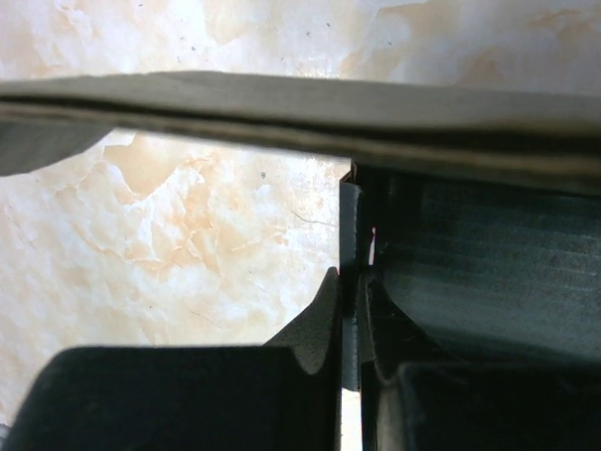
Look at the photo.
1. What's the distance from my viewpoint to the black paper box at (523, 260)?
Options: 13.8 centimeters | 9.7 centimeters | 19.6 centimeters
13.8 centimeters
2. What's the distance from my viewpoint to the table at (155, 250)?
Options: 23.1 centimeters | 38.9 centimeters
23.1 centimeters
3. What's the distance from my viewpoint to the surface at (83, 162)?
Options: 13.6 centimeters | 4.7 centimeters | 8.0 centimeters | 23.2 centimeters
23.2 centimeters
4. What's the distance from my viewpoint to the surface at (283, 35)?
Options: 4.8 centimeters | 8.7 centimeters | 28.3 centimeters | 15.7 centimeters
15.7 centimeters
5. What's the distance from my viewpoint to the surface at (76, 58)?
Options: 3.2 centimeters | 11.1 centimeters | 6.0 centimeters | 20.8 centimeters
20.8 centimeters
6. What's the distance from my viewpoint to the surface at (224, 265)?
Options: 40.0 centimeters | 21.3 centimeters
21.3 centimeters
